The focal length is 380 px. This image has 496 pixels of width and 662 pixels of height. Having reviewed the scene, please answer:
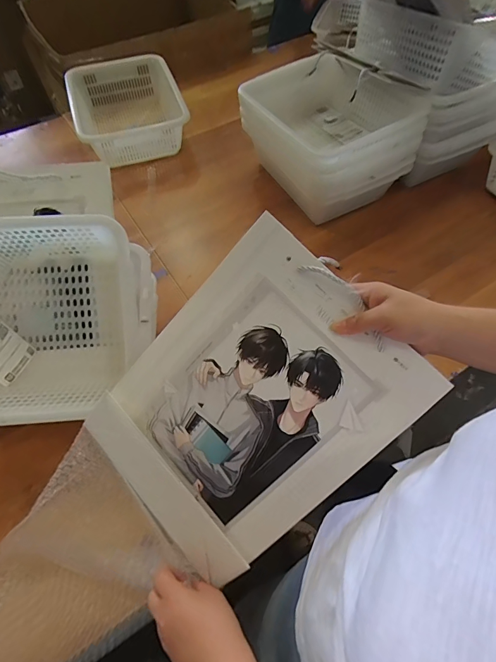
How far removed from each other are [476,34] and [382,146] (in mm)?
206

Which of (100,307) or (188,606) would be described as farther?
(100,307)

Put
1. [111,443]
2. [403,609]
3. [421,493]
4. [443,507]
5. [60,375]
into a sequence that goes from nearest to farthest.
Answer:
[403,609], [443,507], [421,493], [111,443], [60,375]

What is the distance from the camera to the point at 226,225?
34.60 inches

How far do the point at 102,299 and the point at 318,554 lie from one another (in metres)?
0.458

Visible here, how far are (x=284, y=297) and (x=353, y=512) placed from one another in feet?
0.792

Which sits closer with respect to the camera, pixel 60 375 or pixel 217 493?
pixel 217 493

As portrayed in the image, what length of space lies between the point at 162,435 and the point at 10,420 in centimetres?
21.1

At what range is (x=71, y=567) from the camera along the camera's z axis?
0.470m

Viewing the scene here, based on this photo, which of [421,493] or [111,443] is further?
[111,443]

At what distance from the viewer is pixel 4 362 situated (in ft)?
1.903

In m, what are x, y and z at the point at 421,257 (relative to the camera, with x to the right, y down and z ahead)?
(0.380, -0.160, 0.831)

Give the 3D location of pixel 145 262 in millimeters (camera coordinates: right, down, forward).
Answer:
(-163, -108, 599)

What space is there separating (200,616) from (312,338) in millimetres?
303

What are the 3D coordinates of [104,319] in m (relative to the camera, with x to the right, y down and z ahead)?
(-0.225, -0.017, 0.593)

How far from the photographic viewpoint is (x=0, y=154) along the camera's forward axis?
102.0 cm

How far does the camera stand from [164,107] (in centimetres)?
104.4

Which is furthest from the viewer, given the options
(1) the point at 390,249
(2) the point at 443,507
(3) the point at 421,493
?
(1) the point at 390,249

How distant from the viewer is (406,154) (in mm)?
779

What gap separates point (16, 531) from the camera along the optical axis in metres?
0.459

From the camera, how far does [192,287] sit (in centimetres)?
77.7

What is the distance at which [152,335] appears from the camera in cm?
56.3

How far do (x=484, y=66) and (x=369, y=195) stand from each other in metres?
0.283
